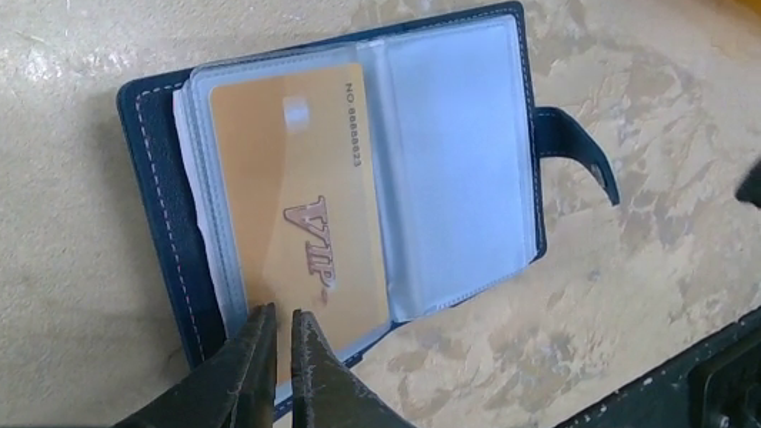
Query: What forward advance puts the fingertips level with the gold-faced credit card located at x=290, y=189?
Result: 30 mm along the approach axis.
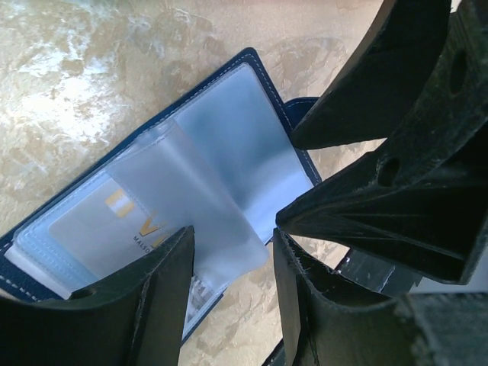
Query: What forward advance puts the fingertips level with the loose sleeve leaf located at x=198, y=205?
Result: 11 mm along the approach axis.
